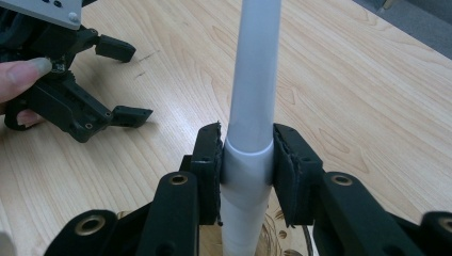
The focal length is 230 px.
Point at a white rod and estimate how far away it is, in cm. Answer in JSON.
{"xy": [248, 143], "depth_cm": 8.5}
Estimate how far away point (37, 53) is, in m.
0.178
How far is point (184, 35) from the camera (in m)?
0.309
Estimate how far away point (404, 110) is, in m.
0.249
